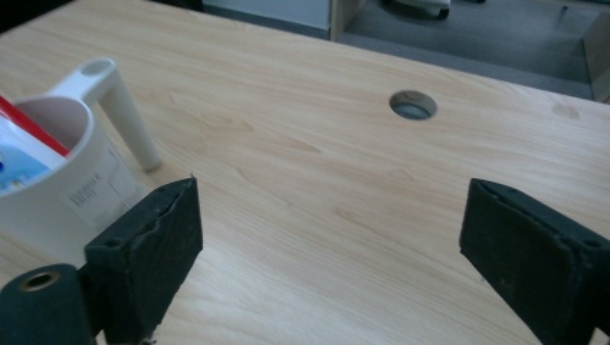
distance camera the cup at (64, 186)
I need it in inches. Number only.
6.1

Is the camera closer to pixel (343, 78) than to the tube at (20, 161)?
no

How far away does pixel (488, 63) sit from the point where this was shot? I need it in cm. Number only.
139.5

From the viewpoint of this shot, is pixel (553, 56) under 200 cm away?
yes

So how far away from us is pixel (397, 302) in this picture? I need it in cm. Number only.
20.4

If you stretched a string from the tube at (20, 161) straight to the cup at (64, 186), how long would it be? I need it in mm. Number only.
34

